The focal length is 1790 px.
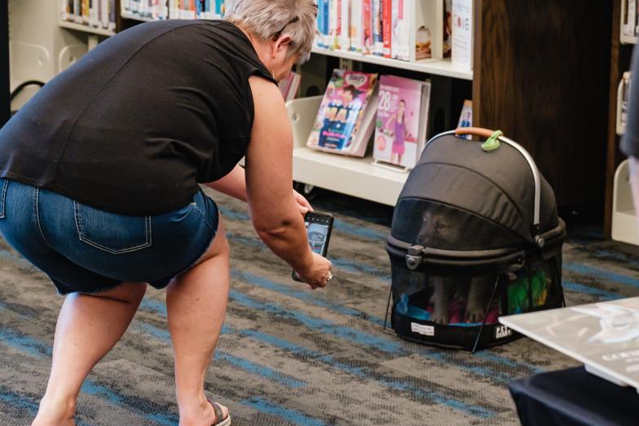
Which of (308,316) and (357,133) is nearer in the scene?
(308,316)

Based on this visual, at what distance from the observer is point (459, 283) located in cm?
457

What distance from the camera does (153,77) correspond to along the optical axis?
328 centimetres

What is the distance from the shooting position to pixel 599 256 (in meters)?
5.98

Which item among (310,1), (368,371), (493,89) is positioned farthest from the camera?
(493,89)

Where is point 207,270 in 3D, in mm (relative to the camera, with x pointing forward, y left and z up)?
(3599, 225, -116)

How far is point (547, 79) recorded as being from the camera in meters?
6.26

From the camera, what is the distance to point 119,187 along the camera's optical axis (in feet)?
10.5

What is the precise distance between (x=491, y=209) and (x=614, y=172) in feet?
5.82

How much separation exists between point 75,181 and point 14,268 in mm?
2653

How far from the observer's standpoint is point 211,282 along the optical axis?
3.61 metres

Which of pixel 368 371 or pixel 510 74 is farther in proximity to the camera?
pixel 510 74

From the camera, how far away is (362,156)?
705 centimetres

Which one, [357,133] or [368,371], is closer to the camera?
[368,371]

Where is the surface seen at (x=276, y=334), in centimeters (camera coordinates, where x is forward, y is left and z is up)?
(485, 12, -33)

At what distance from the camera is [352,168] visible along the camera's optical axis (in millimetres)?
6819

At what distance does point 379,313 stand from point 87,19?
14.8ft

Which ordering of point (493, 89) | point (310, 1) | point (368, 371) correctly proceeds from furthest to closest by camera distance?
point (493, 89) > point (368, 371) > point (310, 1)

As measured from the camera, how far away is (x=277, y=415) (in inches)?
157

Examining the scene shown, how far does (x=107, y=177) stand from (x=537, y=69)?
322cm

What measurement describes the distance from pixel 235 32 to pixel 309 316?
1.76 metres

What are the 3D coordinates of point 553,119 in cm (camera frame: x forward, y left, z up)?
(635, -83, 33)

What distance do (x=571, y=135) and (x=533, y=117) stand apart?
316 millimetres
